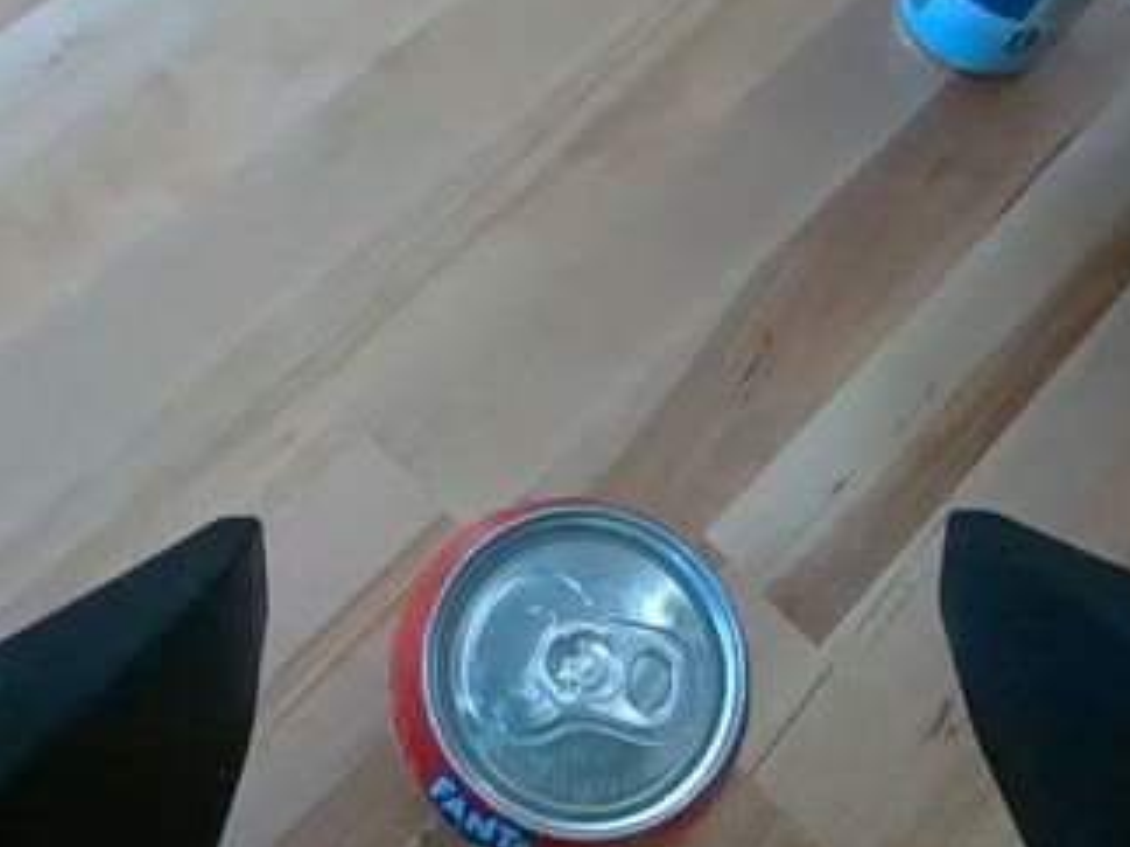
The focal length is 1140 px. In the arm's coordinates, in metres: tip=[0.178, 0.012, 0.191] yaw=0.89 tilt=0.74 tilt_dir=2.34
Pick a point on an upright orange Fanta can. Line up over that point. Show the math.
Upright orange Fanta can: pixel (568, 684)
Where the gripper would land: (514, 684)
Offset right in the image ≈ 0.009 m
Offset up in the image ≈ 0.001 m
Image right, in the arm's axes = (cos(yaw), sin(yaw)) = (cos(0.89), sin(0.89)) = (0.629, 0.777)
Image up, in the arm's axes = (-sin(yaw), cos(yaw)) = (-0.777, 0.629)
Move = offset right * image right + offset up * image up = 0.009 * (0.629, 0.777) + 0.001 * (-0.777, 0.629) = (0.005, 0.008) m
Goal = tip + move = (0.178, 0.012) + (0.005, 0.008) = (0.183, 0.020) m
Distance to move = sqrt(0.005^2 + 0.008^2) = 0.009 m
Lined up before moving (within 0.02 m)? 0.009 < 0.02, so yes
